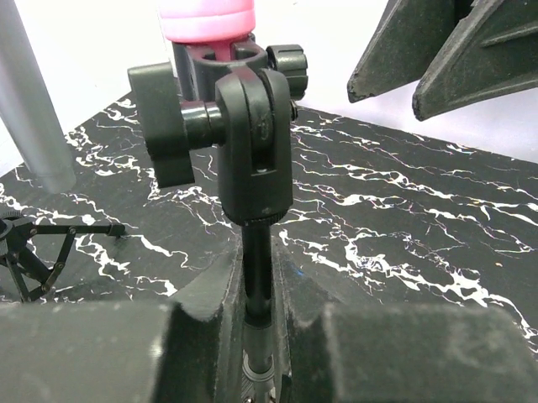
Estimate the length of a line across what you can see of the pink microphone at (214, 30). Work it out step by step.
Actual size ~ 2.8 cm
Edges: (162, 30), (251, 30)
Size in pixels = 251 - 162 = 89 px
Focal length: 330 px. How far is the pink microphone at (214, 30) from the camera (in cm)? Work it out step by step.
Distance from the camera = focal length * actual size / size in pixels = 330 * 2.8 / 89 = 10.4 cm
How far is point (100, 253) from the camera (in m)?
0.377
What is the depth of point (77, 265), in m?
0.366
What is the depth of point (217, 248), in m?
0.375
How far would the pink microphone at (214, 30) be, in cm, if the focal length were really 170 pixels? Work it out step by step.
Distance from the camera = focal length * actual size / size in pixels = 170 * 2.8 / 89 = 5.3 cm
